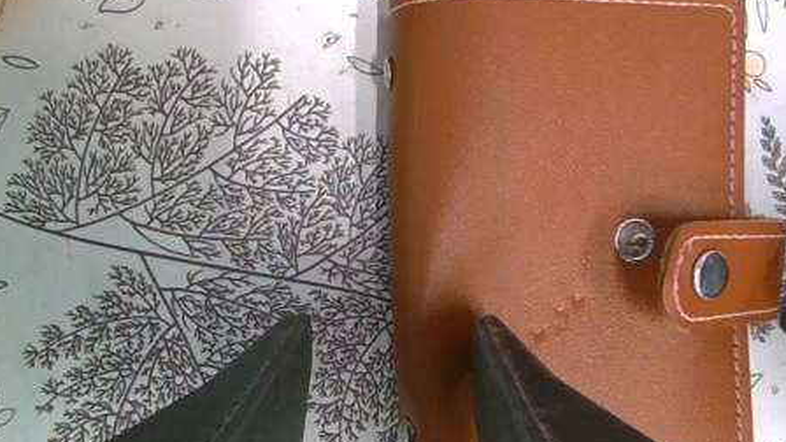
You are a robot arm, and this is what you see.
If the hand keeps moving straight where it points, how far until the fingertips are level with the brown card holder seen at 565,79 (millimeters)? Roughly 40 mm ahead of the tips.
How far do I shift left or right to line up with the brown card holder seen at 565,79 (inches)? Probably 1.4 in right.
